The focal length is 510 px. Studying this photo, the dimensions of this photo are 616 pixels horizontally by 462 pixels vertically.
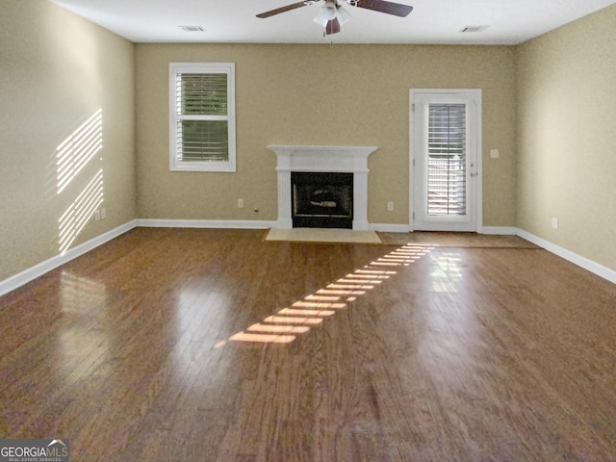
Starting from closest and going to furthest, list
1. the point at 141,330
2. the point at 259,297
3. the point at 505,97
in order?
the point at 141,330, the point at 259,297, the point at 505,97

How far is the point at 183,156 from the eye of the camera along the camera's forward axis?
7.25 meters

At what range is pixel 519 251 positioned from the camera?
5883 mm

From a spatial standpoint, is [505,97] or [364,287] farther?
[505,97]

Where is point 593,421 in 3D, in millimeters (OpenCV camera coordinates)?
(1210, 806, 2145)

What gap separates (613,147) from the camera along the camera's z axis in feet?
15.2

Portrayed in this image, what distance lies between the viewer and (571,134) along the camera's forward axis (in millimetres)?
5430

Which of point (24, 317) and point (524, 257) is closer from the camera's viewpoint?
point (24, 317)

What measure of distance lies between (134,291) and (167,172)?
3.40 m

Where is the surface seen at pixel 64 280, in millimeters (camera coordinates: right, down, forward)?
(-2171, 441, 4500)

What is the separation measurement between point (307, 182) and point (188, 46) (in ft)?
8.20

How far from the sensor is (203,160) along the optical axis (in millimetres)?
7238

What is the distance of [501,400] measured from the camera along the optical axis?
7.64 feet

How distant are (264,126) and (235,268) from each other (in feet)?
9.17

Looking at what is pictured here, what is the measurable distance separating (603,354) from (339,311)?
5.46ft

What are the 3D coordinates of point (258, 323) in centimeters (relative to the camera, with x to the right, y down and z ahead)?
(-33, 62, 340)

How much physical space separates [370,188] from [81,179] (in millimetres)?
3723

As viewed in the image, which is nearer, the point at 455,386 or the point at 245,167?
the point at 455,386

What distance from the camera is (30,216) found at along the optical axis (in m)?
4.54

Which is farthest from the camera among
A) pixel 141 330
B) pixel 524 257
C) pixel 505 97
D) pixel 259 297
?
pixel 505 97

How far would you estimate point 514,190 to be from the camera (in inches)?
277

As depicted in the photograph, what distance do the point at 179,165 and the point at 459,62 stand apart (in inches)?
163

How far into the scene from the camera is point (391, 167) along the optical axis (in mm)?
7094
